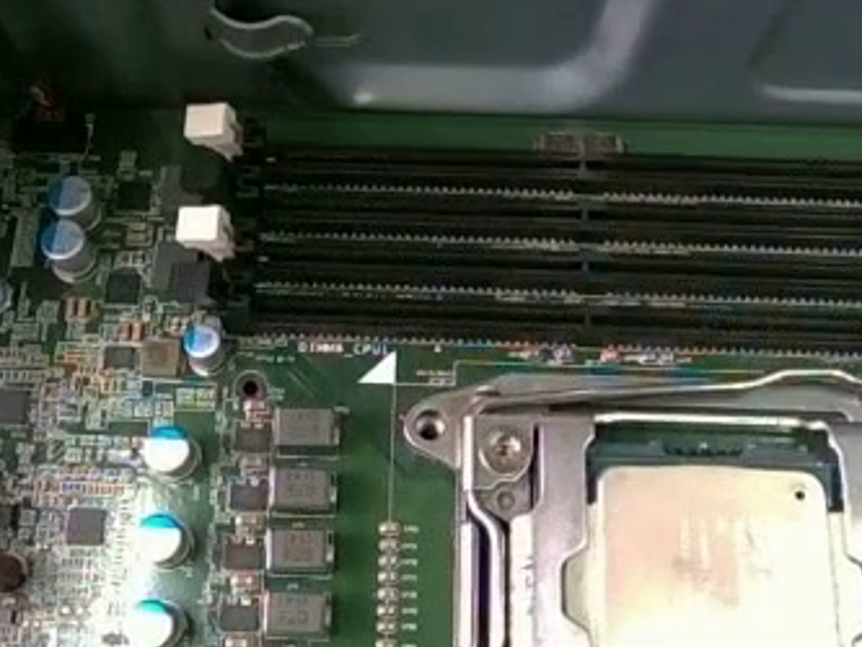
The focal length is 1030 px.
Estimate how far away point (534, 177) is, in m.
0.191
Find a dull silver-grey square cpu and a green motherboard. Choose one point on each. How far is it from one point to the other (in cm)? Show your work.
Dull silver-grey square cpu: at (723, 596), depth ≈ 16.4 cm
Green motherboard: at (319, 575), depth ≈ 17.3 cm
Offset in the image plane ≈ 6.5 cm
Depth offset = 17.3 - 16.4 = 0.9 cm
Distance = √(offset in the image plane² + depth offset²) = √(6.5² + 0.9²) = 6.6 cm
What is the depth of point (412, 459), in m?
0.180
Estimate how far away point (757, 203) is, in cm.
19.2
